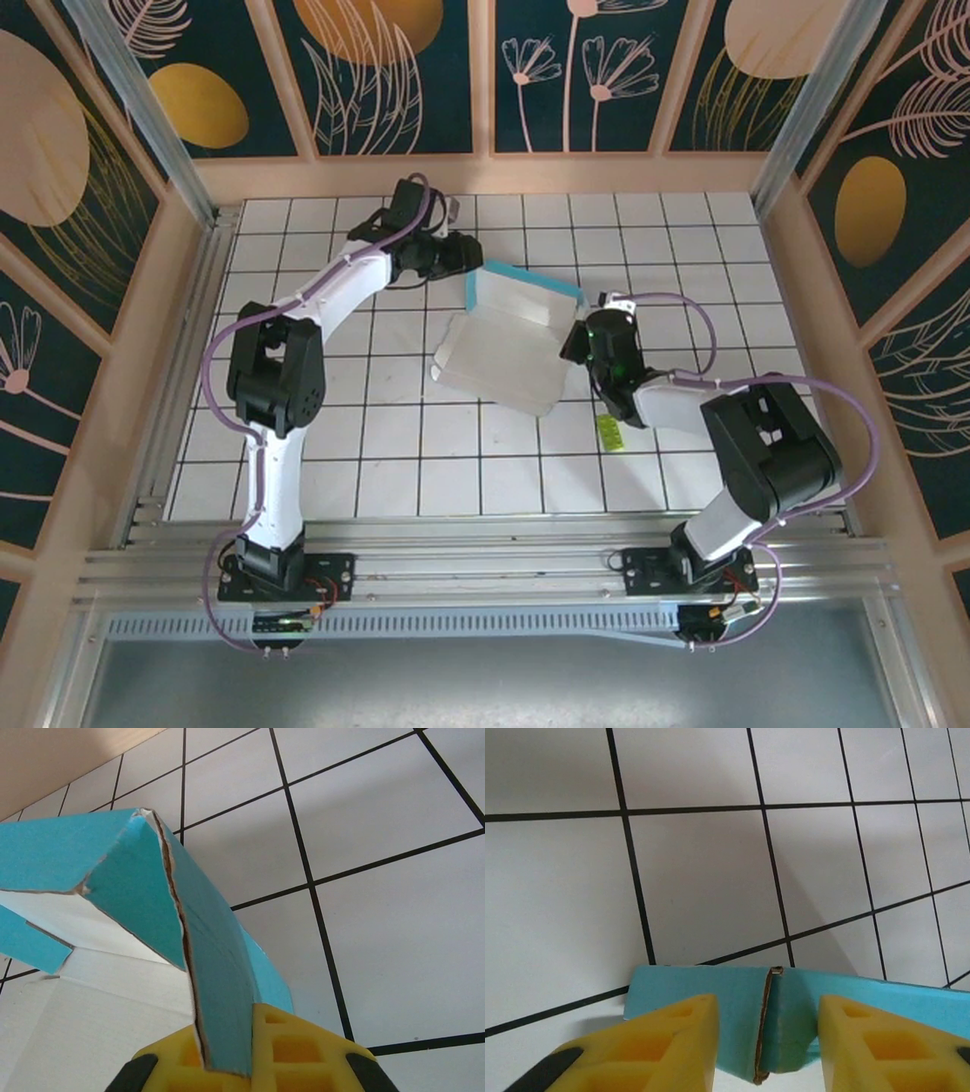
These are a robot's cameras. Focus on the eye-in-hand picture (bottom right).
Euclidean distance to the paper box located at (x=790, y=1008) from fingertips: 0.8 centimetres
